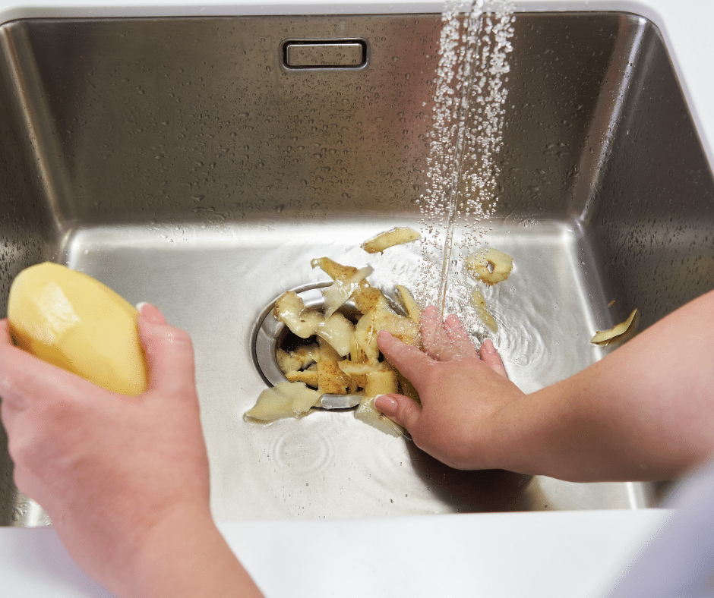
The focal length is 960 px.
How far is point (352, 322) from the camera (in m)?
0.769
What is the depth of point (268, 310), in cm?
76.7
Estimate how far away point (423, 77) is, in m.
0.732
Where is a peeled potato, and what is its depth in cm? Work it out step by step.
Pixel: (77, 327)
Edges: (15, 280), (146, 379)
Apparent span = √((146 - 15)² + (379 - 280)²) = 164 px
Real span ≈ 8.6 cm
Depth = focal length × real span / apparent span = 960 × 8.6 / 164 = 50.3 cm
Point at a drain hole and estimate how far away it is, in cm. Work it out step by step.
Pixel: (285, 337)
Edges: (253, 358), (388, 297)
Apparent span = √((388 - 253)² + (358 - 297)²) = 148 px
Real span ≈ 11.7 cm
Depth = focal length × real span / apparent span = 960 × 11.7 / 148 = 75.9 cm
